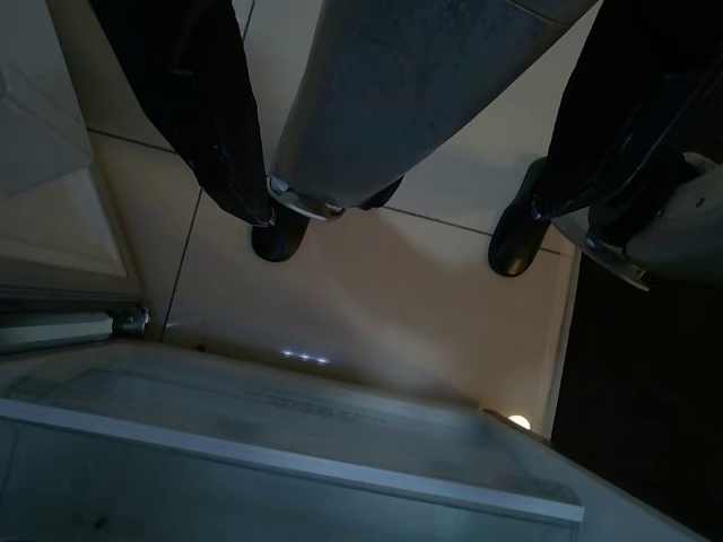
Question: How far off is the surface at (364, 138) from the surface at (586, 470)?
Answer: roughly 35.5 cm

Question: How far does the camera sit from the surface at (221, 444)?
Answer: roughly 31.6 cm

Question: What distance separates the surface at (323, 356) from the camera?
Answer: roughly 61.3 cm

Question: Please tell me the depth of the surface at (586, 470) as seen from the camera.
Answer: roughly 38.1 cm

Question: What's the depth of the surface at (364, 138) in this frame?
Answer: roughly 17.2 cm

Question: Which one's nearer, the surface at (277, 442) or the surface at (84, 138)?
Answer: the surface at (84, 138)

